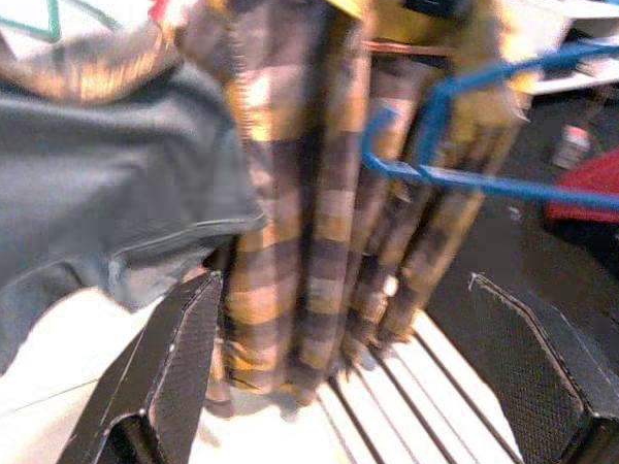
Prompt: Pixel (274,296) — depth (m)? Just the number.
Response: 0.53

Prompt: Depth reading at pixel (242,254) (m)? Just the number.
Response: 0.46

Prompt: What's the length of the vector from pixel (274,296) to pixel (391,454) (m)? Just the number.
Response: 0.52

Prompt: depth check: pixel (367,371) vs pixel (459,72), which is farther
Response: pixel (367,371)

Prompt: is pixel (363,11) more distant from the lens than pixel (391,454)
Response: Nope

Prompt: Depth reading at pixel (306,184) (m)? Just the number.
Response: 0.45

